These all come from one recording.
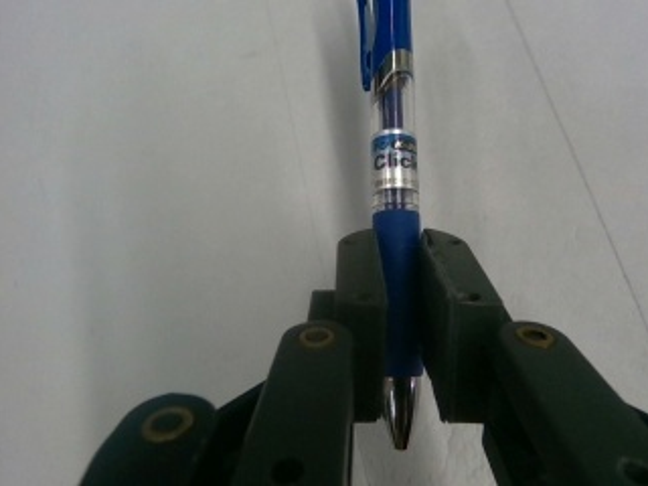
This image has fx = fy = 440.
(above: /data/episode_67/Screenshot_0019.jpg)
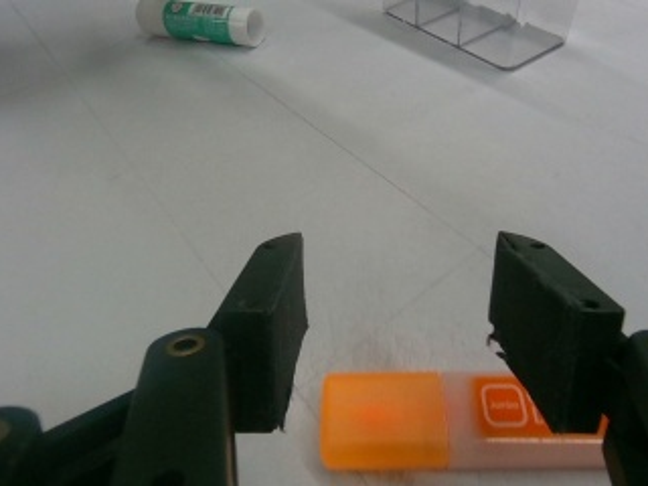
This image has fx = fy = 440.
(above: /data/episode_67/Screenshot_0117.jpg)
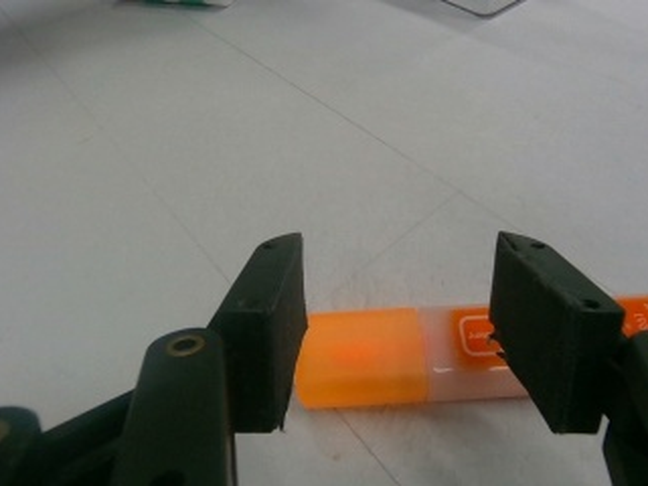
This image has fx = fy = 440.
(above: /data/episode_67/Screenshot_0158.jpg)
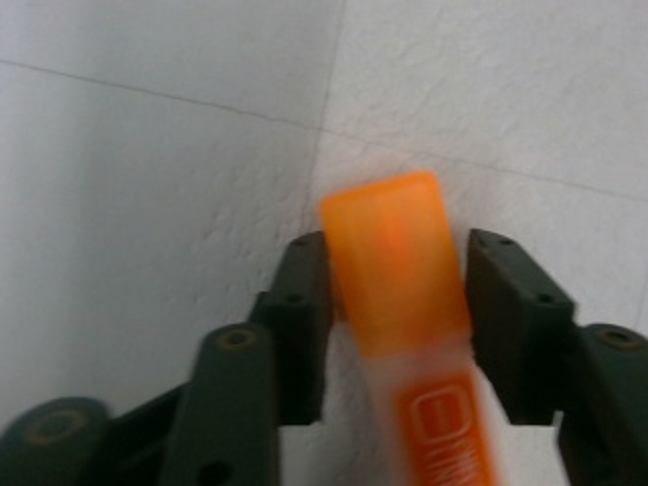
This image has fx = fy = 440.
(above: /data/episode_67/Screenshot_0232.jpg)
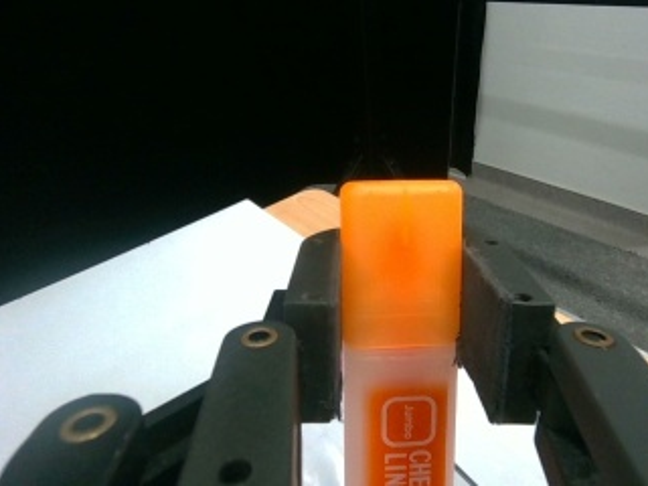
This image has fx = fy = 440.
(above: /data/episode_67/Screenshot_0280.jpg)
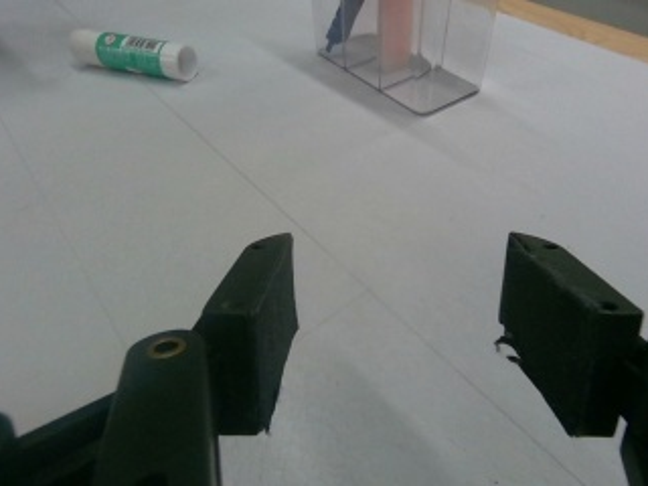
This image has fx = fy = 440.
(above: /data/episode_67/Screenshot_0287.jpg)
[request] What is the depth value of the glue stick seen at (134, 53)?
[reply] Around 324 millimetres.
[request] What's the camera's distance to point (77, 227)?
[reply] Around 234 millimetres.
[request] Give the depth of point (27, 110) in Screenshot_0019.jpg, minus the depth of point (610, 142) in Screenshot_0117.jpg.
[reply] -41 millimetres.
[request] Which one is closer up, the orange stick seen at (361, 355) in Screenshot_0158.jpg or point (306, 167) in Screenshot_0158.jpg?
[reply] The orange stick seen at (361, 355) in Screenshot_0158.jpg.
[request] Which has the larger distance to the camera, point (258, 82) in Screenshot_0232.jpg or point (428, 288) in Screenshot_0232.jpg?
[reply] Point (258, 82) in Screenshot_0232.jpg.
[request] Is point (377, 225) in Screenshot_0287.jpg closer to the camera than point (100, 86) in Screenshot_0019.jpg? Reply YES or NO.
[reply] NO.
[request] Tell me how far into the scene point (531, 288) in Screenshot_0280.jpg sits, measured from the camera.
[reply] Around 74 millimetres.
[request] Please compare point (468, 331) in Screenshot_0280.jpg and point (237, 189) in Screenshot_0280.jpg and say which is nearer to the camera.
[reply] Point (468, 331) in Screenshot_0280.jpg.
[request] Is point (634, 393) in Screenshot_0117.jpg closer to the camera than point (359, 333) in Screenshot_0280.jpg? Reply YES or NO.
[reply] YES.
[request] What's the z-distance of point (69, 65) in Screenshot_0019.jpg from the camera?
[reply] Around 173 millimetres.
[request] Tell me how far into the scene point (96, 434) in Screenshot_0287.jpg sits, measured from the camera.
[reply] Around 65 millimetres.
